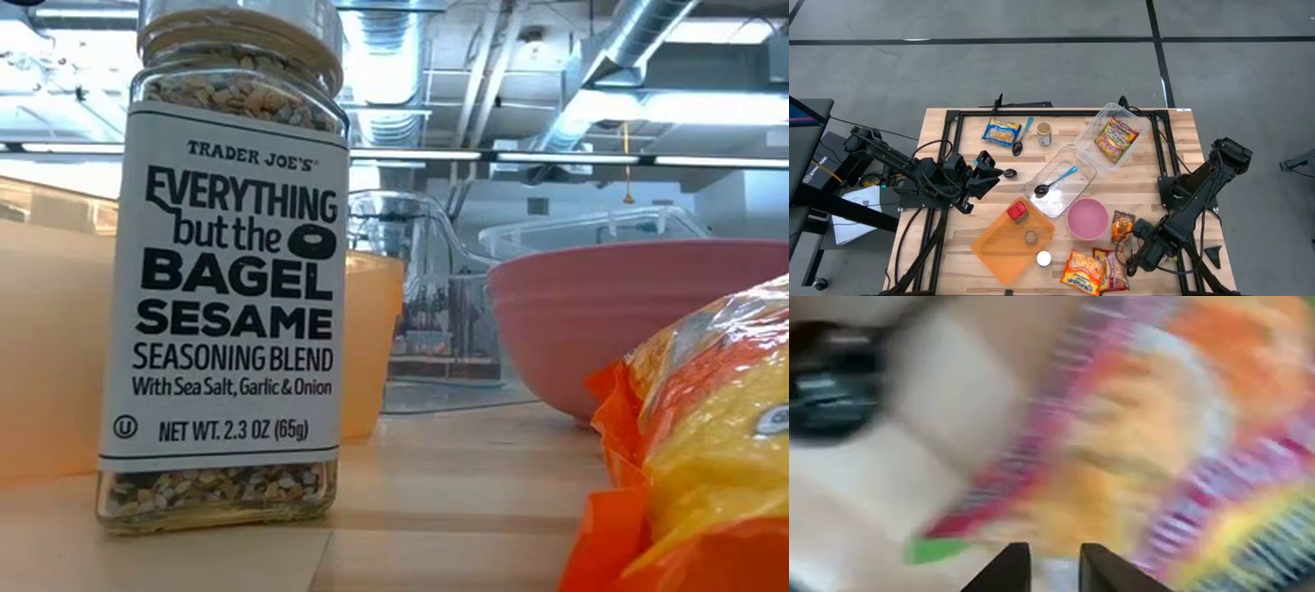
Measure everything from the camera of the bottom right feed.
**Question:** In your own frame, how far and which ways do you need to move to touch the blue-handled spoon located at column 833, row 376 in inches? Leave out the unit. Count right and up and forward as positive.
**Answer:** [-2.8, 1.1, 2.9]

